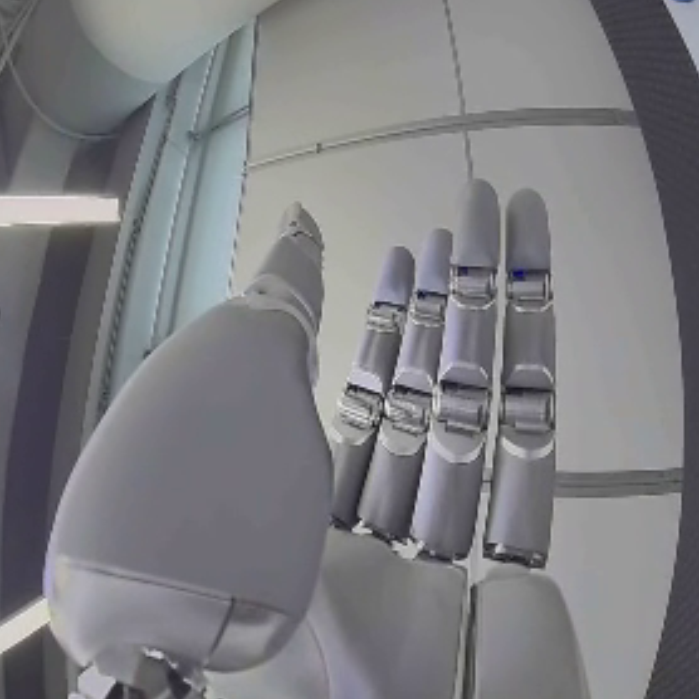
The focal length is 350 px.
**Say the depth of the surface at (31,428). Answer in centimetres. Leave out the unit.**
124

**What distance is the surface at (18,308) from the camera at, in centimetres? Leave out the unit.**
118

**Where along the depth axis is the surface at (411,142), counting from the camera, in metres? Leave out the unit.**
1.00

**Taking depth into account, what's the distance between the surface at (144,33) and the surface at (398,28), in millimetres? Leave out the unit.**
1003

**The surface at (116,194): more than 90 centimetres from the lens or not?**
Yes

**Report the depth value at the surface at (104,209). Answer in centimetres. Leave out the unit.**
118

